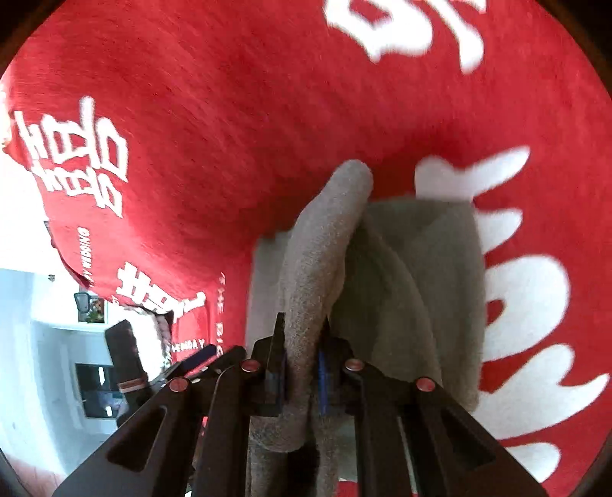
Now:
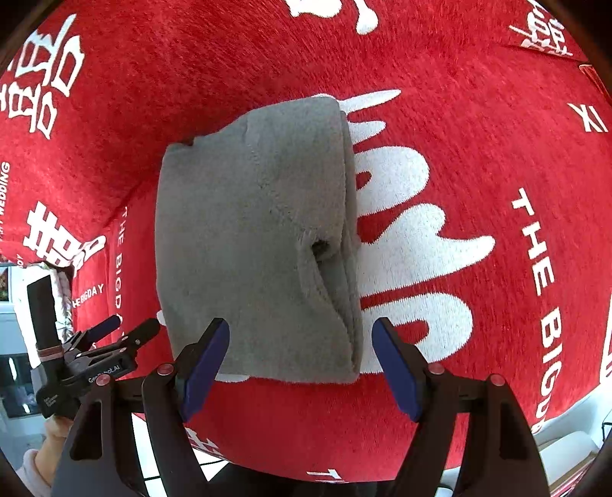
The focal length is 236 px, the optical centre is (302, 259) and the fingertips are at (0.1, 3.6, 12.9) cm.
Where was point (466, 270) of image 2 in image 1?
[571, 418]
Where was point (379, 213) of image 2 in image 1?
[506, 358]
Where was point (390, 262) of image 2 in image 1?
[505, 413]
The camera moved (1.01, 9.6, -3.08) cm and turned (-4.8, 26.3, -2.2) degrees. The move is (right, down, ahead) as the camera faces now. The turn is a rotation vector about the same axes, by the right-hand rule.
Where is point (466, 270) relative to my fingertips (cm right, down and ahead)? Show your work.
Same point in image 1: (571, 418)
Lens distortion: too large to triangulate
Depth ≈ 15.1 cm
Right of the camera ≈ 12.8 cm
Down from the camera ≈ 0.9 cm
Offset = (right, down, depth) - fingertips = (12.8, 0.9, 15.1) - (0.1, 3.6, 12.9) = (12.7, -2.7, 2.2) cm
If I closed now, would that point be between the fingertips? no
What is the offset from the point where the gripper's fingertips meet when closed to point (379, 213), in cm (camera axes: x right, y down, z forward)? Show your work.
Same point in image 1: (506, 358)
Lens distortion: too large to triangulate
Depth ≈ 18.2 cm
Right of the camera ≈ 6.3 cm
Down from the camera ≈ -3.8 cm
Offset = (right, down, depth) - fingertips = (6.3, -3.8, 18.2) - (0.1, 3.6, 12.9) = (6.2, -7.4, 5.3) cm
If I closed now, would that point be between the fingertips? no
